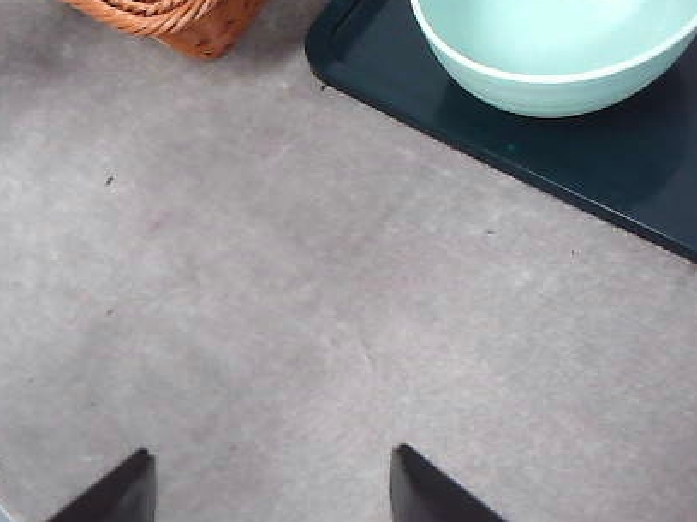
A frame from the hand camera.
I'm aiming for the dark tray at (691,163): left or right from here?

For the dark tray at (691,163), it's right.

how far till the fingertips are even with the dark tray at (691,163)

That'd be 209 millimetres.

